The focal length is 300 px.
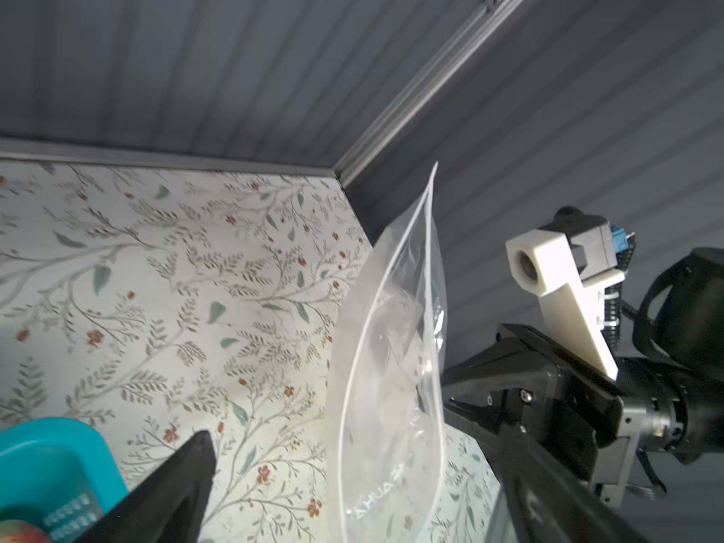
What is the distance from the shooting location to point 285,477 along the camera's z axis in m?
0.350

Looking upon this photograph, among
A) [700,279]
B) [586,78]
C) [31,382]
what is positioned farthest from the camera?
[586,78]

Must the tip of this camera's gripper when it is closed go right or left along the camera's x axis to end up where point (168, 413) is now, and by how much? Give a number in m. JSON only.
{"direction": "left", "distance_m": 0.192}

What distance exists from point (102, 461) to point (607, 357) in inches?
12.12

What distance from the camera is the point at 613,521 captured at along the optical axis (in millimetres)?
62

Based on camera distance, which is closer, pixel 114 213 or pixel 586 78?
pixel 114 213

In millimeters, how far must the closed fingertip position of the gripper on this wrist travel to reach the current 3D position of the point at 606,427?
154

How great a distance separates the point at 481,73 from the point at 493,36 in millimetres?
55

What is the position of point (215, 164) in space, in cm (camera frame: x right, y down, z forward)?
(-23.6, -16.1, 48.3)

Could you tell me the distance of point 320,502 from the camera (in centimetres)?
36.4

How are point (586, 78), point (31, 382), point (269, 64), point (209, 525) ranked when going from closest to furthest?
point (31, 382) < point (209, 525) < point (269, 64) < point (586, 78)

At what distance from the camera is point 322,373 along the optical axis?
1.469 feet

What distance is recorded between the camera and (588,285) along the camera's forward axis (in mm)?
176

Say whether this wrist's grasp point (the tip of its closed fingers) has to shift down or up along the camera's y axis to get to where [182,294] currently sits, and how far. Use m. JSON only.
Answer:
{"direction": "up", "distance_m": 0.025}

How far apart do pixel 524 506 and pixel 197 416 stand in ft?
1.081

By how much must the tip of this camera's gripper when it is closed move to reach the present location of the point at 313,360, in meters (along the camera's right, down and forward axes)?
(-0.069, 0.072, 0.354)

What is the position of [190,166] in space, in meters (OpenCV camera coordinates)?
(-0.256, -0.146, 0.449)

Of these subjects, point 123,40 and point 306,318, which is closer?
point 123,40

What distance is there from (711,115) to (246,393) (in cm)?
69.9

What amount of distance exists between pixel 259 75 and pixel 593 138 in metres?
0.520

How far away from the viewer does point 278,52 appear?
16.01 inches

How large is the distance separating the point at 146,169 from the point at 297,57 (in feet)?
0.823

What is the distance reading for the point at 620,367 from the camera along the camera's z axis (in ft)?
0.652

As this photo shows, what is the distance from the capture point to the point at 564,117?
1.673 ft

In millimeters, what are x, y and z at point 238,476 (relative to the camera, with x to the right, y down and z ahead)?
(-131, 203, 319)

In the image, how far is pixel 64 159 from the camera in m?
0.337

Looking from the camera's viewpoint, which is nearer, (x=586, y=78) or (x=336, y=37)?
(x=336, y=37)
